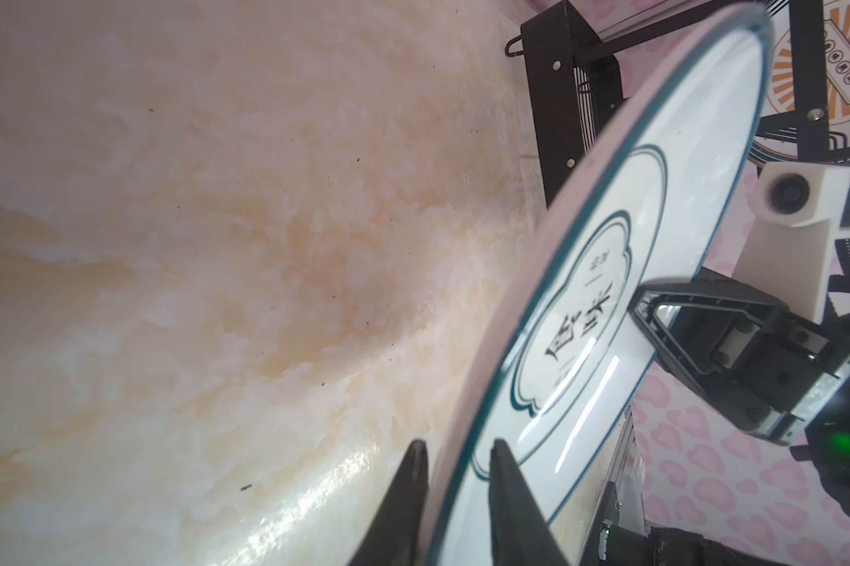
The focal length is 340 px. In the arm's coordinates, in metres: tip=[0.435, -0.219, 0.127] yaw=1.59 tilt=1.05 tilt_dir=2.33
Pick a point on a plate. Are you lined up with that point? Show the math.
Plate: pixel (632, 220)
Going straight down, the gripper lands at: (264, 405)
Offset right in the image ~ 0.059 m
Offset up in the image ~ 0.072 m
Image right, in the arm's axes = (cos(yaw), sin(yaw)) = (cos(1.59), sin(1.59)) = (-0.019, 1.000)
Image up, in the arm's axes = (-sin(yaw), cos(yaw)) = (-1.000, -0.019)
Move = offset right * image right + offset up * image up = 0.059 * (-0.019, 1.000) + 0.072 * (-1.000, -0.019) = (-0.073, 0.058) m
New position = tip + move = (0.435, -0.219) + (-0.073, 0.058) = (0.362, -0.161) m
Distance to move = sqrt((-0.073)**2 + 0.058**2) = 0.093 m
Lined up (within 0.02 m)? 0.093 >= 0.02, so no
